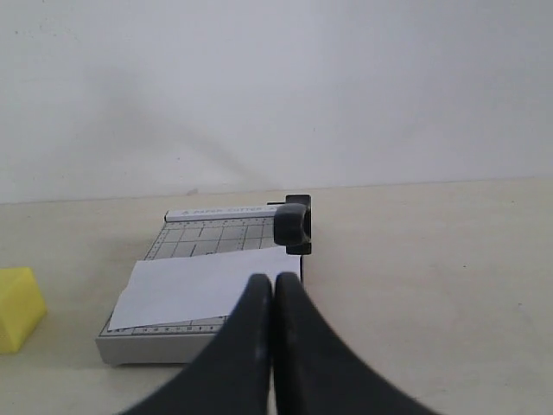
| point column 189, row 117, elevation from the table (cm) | 13.4 |
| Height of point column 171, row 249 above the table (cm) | 3.7 |
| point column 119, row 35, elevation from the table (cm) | 26.1 |
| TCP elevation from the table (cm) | 22.2 |
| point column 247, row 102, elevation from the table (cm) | 15.1 |
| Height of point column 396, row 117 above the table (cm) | 11.0 |
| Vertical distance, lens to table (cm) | 30.1 |
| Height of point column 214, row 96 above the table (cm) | 16.5 |
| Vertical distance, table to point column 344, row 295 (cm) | 0.0 |
